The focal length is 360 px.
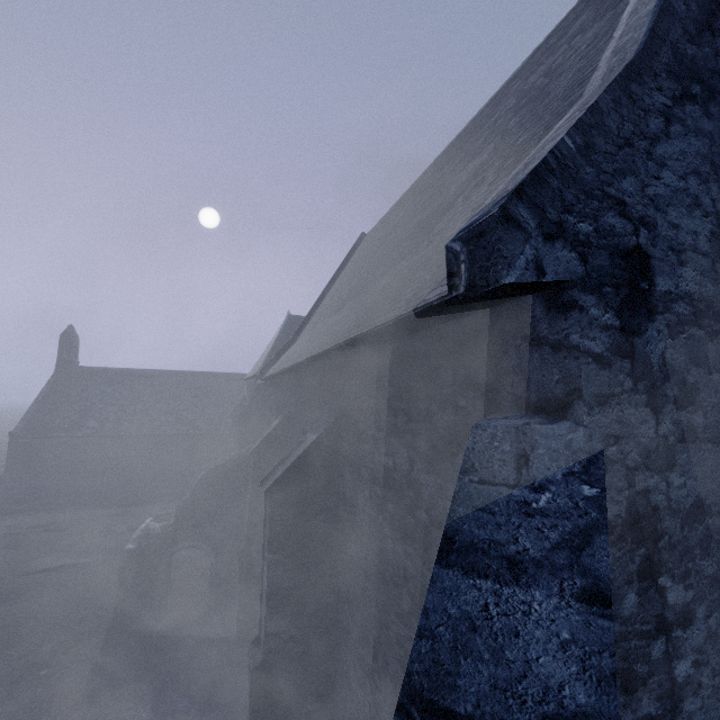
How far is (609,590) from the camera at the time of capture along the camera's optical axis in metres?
1.36

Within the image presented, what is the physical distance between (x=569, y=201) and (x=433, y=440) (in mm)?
2166

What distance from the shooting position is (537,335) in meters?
2.33

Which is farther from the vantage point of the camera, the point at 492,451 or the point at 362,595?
the point at 362,595

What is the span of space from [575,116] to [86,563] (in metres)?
18.5

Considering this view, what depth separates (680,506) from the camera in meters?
2.24

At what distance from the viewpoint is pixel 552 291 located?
2236 mm

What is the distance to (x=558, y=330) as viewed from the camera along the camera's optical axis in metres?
2.18

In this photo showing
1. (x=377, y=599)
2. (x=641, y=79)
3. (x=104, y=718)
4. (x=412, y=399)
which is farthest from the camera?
(x=104, y=718)

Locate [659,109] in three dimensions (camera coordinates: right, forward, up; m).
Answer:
(2.16, 2.60, 1.80)

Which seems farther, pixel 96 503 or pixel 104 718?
pixel 96 503

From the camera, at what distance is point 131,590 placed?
1049cm

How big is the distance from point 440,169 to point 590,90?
615cm

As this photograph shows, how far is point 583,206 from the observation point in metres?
2.18

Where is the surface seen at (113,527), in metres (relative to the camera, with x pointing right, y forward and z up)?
(-11.78, 17.17, -7.97)

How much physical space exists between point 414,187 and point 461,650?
11.6 m

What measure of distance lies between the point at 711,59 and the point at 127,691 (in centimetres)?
1312

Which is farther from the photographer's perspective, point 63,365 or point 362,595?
point 63,365

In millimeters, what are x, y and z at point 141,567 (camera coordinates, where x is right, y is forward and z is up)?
(-6857, 11281, -6504)

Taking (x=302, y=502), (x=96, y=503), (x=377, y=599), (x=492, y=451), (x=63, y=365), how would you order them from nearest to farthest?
(x=492, y=451) → (x=377, y=599) → (x=302, y=502) → (x=96, y=503) → (x=63, y=365)

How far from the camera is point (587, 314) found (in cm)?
210

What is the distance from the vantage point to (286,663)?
5.35 m

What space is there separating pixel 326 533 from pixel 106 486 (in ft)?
86.3
